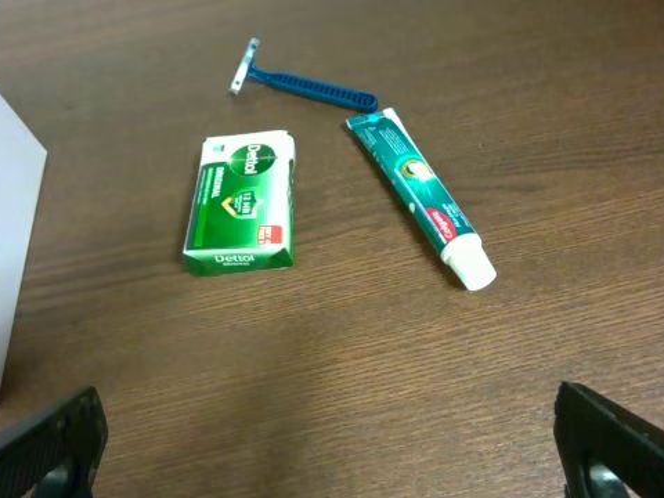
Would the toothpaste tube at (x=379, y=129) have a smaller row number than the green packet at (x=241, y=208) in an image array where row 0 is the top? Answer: yes
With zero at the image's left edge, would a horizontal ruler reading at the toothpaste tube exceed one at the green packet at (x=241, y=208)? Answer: yes
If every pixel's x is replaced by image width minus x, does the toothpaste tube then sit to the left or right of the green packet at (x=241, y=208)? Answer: left
